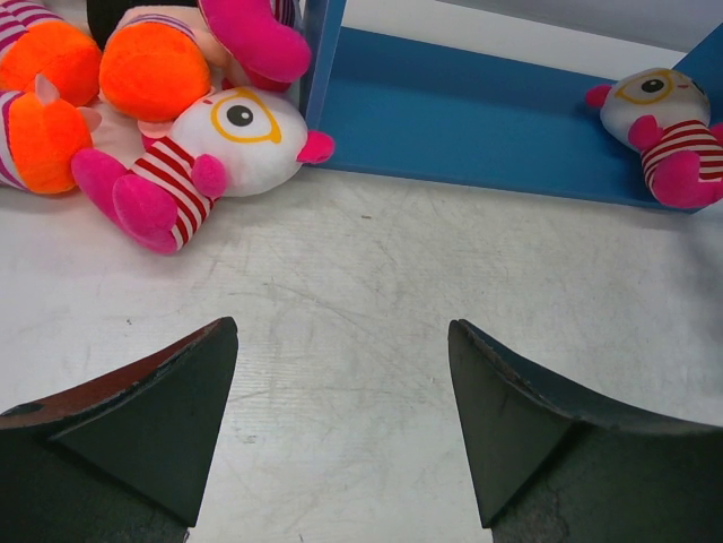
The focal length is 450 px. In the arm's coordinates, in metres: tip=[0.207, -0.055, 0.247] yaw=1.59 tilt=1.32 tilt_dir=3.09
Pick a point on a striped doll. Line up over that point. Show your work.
Striped doll: pixel (38, 44)
Spot straight below the gripper: (284, 413)
Offset right in the picture ≈ -0.226 m
Offset up in the picture ≈ 0.269 m
Picture right, in the arm's axes = (cos(yaw), sin(yaw)) = (cos(1.59), sin(1.59)) = (-0.019, 1.000)
Picture up, in the arm's axes = (-sin(yaw), cos(yaw)) = (-1.000, -0.019)
Move = offset right · picture right + offset up · picture up = -0.226 · (-0.019, 1.000) + 0.269 · (-1.000, -0.019) = (-0.265, -0.231) m
New position = tip + move = (0.207, -0.055) + (-0.265, -0.231) = (-0.058, -0.286) m
Length of the move = √((-0.265)² + (-0.231)²) = 0.352 m
Lined up before moving (within 0.02 m)? 0.352 ≥ 0.02, so no
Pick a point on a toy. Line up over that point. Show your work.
Toy: pixel (242, 140)
Spot straight below the gripper: (284, 413)
Offset right in the picture ≈ -0.055 m
Offset up in the picture ≈ 0.190 m
Picture right, in the arm's axes = (cos(yaw), sin(yaw)) = (cos(1.59), sin(1.59)) = (-0.019, 1.000)
Picture up, in the arm's axes = (-sin(yaw), cos(yaw)) = (-1.000, -0.019)
Move = offset right · picture right + offset up · picture up = -0.055 · (-0.019, 1.000) + 0.190 · (-1.000, -0.019) = (-0.189, -0.059) m
New position = tip + move = (0.207, -0.055) + (-0.189, -0.059) = (0.018, -0.114) m
Length of the move = √((-0.189)² + (-0.059)²) = 0.198 m
Lined up before moving (within 0.02 m)? 0.198 ≥ 0.02, so no
